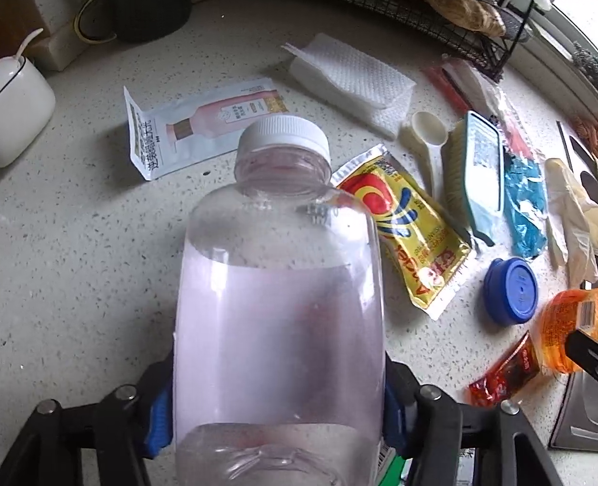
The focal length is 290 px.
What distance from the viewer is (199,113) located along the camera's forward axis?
0.587 feet

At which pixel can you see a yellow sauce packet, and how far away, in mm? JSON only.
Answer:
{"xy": [405, 233], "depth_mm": 153}

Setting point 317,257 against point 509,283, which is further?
point 509,283

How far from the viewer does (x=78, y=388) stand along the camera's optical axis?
112 mm

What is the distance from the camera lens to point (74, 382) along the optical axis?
11.2 cm

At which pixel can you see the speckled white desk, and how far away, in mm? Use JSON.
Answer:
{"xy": [57, 248], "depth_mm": 137}

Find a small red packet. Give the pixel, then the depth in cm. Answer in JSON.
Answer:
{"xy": [505, 374], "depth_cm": 13.6}

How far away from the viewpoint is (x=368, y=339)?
89 millimetres

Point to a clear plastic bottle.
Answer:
(279, 319)

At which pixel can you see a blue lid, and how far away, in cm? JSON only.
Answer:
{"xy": [512, 291], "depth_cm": 14.1}

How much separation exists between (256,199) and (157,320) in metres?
0.088

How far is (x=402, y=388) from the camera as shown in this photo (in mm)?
84

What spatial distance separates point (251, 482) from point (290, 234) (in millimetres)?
82

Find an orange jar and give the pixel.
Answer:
(574, 323)

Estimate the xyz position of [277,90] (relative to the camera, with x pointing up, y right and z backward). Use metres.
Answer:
(0.112, -0.014, -0.192)

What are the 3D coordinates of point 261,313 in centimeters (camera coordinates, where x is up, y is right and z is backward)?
(-2.1, -1.1, -8.4)

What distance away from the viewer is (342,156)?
0.576 feet

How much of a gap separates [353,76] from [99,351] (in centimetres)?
24.7

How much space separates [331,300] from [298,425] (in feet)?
0.133

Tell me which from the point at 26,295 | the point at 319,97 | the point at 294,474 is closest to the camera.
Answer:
the point at 294,474

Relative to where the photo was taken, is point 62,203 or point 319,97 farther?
point 319,97

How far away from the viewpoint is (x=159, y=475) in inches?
4.02

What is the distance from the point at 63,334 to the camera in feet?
0.396
